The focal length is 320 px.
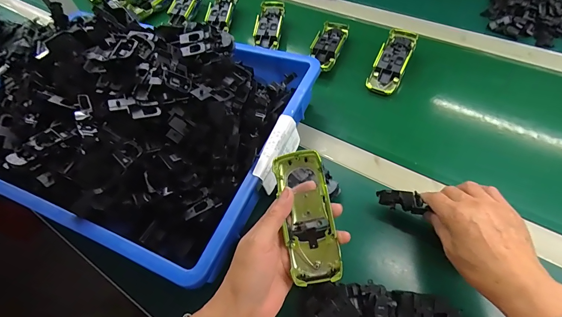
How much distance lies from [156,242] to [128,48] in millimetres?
267

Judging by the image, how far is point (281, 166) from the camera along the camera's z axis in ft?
1.144

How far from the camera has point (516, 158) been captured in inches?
17.66

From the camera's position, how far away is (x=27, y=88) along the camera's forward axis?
1.695ft

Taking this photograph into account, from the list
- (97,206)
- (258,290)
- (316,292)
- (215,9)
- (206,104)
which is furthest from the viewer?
(215,9)

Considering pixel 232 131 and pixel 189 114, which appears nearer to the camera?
pixel 232 131

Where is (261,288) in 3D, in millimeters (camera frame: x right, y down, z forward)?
(-16, 115, 285)

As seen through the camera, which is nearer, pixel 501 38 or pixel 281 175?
pixel 281 175

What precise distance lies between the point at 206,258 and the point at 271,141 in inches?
6.47

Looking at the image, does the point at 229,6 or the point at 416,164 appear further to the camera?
the point at 229,6

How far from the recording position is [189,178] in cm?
43.0

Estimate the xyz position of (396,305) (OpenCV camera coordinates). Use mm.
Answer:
(124, 157, 335)

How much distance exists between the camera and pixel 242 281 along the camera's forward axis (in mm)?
279

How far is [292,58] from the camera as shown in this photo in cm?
50.9

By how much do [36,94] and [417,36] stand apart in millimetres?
624

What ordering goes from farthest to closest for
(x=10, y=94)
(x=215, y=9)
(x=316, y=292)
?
(x=215, y=9) > (x=10, y=94) > (x=316, y=292)

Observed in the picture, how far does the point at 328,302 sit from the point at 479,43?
54.7 cm

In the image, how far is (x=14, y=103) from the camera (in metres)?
0.515

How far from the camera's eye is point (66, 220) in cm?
40.7

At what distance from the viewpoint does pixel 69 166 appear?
0.422 meters

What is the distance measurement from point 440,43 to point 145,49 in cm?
50.4

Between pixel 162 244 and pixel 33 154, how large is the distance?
0.221m

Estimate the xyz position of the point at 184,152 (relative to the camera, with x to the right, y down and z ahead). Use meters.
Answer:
(-0.131, -0.009, 0.441)
